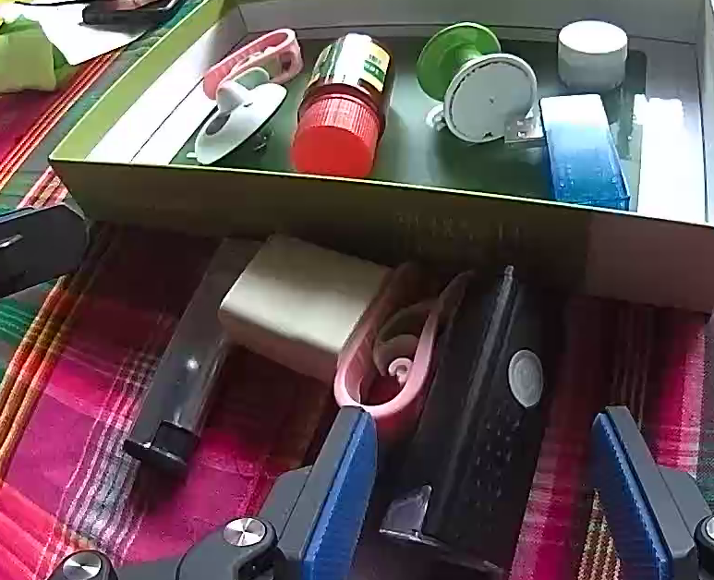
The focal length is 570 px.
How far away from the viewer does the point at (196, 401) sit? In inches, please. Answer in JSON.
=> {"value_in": 6.1}
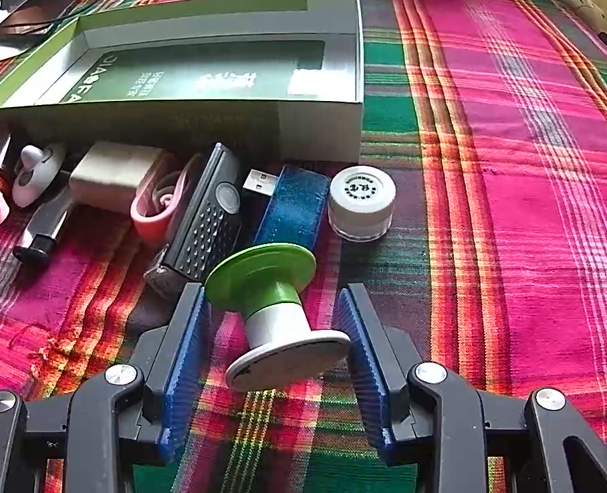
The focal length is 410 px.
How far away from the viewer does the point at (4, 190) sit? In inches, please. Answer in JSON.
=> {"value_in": 7.0}
